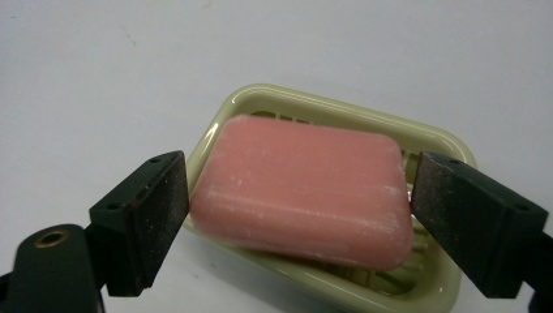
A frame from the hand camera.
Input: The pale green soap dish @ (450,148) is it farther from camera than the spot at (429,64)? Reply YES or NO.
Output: NO
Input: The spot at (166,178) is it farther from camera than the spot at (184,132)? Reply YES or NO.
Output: NO
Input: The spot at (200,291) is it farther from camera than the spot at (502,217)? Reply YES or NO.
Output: YES
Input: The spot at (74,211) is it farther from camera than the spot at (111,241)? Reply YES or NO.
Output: YES
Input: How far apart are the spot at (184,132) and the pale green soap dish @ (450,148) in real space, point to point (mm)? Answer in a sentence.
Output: The distance separating the spot at (184,132) and the pale green soap dish @ (450,148) is roughly 151 millimeters.
